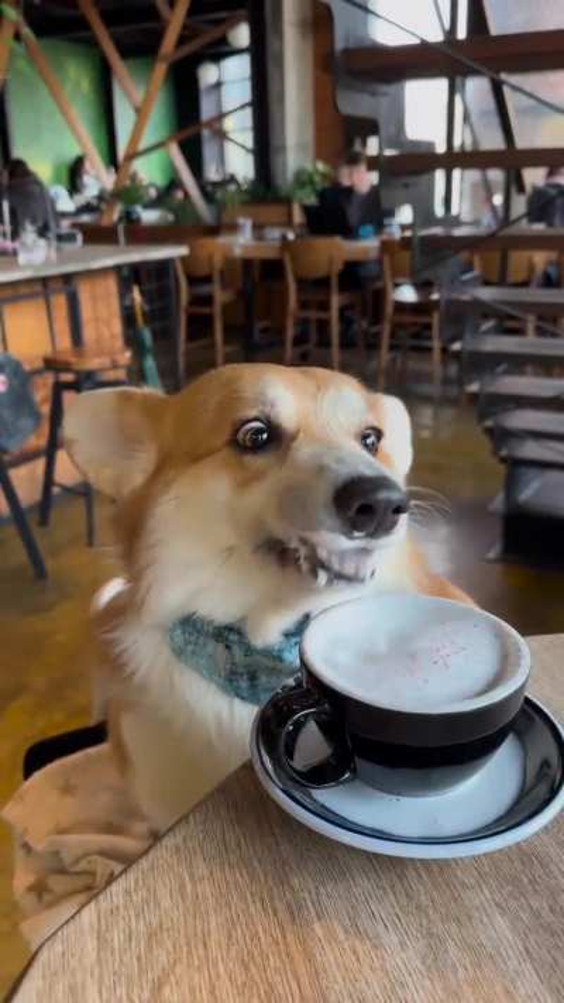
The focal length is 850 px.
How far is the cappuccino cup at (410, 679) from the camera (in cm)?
51.2
